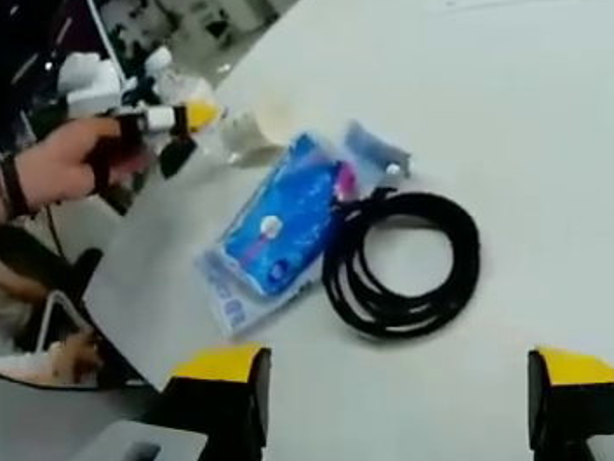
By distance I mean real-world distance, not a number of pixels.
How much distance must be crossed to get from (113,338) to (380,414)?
374 mm

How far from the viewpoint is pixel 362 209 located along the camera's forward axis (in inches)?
10.60

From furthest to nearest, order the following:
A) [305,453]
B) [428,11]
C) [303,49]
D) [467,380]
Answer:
[303,49], [428,11], [305,453], [467,380]

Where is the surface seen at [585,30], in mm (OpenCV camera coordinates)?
(287, -208, 263)

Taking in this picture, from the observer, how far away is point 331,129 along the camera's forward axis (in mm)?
401

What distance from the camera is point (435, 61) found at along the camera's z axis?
370 mm

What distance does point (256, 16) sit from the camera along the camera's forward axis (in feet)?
11.516

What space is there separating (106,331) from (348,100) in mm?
447

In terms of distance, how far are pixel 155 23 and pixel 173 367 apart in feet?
16.727

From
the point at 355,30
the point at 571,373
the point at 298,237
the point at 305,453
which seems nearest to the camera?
the point at 571,373

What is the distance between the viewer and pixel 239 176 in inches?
17.87

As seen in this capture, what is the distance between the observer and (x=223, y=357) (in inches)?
4.17

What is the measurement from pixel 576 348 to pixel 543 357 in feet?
0.353

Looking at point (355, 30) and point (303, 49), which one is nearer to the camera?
point (355, 30)

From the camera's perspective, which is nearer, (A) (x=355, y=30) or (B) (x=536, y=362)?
(B) (x=536, y=362)

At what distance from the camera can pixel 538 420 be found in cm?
7.2

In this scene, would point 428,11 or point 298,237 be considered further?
point 428,11

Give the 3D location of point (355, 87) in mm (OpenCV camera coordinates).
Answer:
(56, -175, 427)

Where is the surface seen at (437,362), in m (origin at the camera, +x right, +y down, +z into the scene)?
(0.074, 0.082, 0.201)

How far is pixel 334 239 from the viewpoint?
0.898ft

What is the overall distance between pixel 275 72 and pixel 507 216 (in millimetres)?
509

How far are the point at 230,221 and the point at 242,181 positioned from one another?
0.061 m

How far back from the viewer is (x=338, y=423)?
215 millimetres
